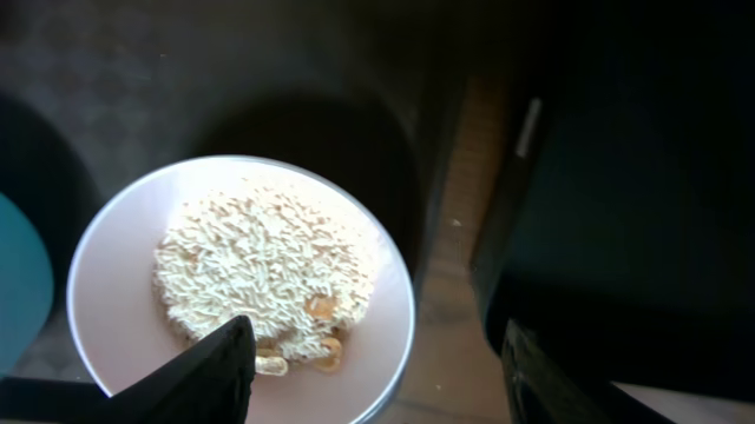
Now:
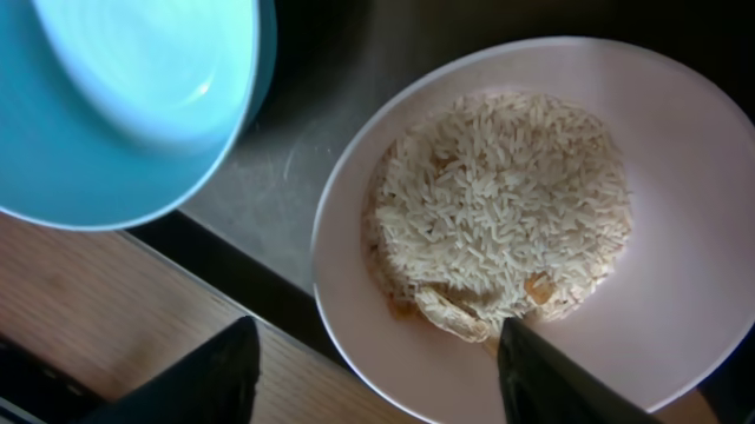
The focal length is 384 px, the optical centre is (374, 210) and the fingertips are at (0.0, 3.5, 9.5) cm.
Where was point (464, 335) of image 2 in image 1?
[276, 371]
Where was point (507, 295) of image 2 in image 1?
[299, 324]
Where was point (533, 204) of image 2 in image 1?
[272, 254]
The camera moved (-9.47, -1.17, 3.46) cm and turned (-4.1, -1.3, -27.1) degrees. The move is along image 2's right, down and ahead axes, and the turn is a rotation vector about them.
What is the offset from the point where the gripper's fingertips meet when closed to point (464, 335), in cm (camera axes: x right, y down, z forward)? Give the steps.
In image 1: (276, 371)
Lens distortion: small
With the camera's turn undone = (276, 371) rotated by (4.1, 1.3, 27.1) degrees = (233, 282)
Parallax in x = 233 - 464 = -231 px
Pixels from centre = 233 - 374 = -141 px
Depth = (focal length * move right - pixels from centre * move ahead) / parallax = (384 * (-9.47) - (-141) * 3.46) / (-231) = (-3636.48 - (-487.86)) / (-231) = -3148.62 / (-231) = 13.6 cm
Right of the camera = (x - centre x) * depth / focal length = (464 - 374) * 13.6 / 384 = 3.2 cm
Down from the camera = (y - centre y) * depth / focal length = (335 - 210) * 13.6 / 384 = 4.4 cm
Offset = (right, down, depth) - fingertips = (3.2, 4.4, 13.6) - (0.0, 3.5, 9.5) = (3.2, 0.9, 4.1) cm
Would the fingertips close on that exact spot? no
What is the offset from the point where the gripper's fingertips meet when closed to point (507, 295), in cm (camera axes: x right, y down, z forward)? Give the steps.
In image 1: (299, 324)
Lens distortion: small
With the camera's turn undone = (299, 324) rotated by (4.1, 1.3, 27.1) degrees = (272, 252)
Parallax in x = 272 - 507 = -235 px
Pixels from centre = 272 - 374 = -102 px
Depth = (focal length * move right - pixels from centre * move ahead) / parallax = (384 * (-9.47) - (-102) * 3.46) / (-235) = (-3636.48 - (-352.92)) / (-235) = -3283.56 / (-235) = 14.0 cm
Right of the camera = (x - centre x) * depth / focal length = (507 - 374) * 14.0 / 384 = 4.8 cm
Down from the camera = (y - centre y) * depth / focal length = (295 - 210) * 14.0 / 384 = 3.1 cm
Offset = (right, down, depth) - fingertips = (4.8, 3.1, 14.0) - (0.0, 3.5, 9.5) = (4.8, -0.4, 4.5) cm
Would the fingertips close on that exact spot? no
